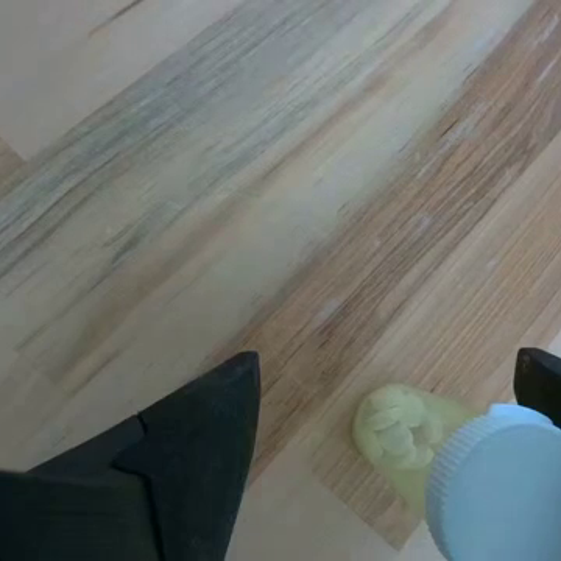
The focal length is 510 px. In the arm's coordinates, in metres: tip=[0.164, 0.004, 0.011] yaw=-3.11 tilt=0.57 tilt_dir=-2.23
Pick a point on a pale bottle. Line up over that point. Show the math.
Pale bottle: at (501, 483)
Going straight down, the gripper lands at: (346, 366)
Offset right in the image ≈ -0.005 m (measured in the arm's xy plane; from this camera angle, the point appears right of the landing spot)
Offset up in the image ≈ -0.011 m
Image right, in the arm's axes = (cos(yaw), sin(yaw)) = (cos(-3.11), sin(-3.11)) = (-1.000, -0.032)
Image up, in the arm's axes = (-sin(yaw), cos(yaw)) = (0.032, -1.000)
Move = offset right × image right + offset up × image up = -0.005 × (-1.000, -0.032) + (-0.011) × (0.032, -1.000) = (0.005, 0.011) m
New position = tip + move = (0.164, 0.004) + (0.005, 0.011) = (0.169, 0.015) m
Distance to move = √(0.005² + 0.011²) = 0.012 m
Already lined up (within 0.02 m)? 0.012 < 0.02, so yes
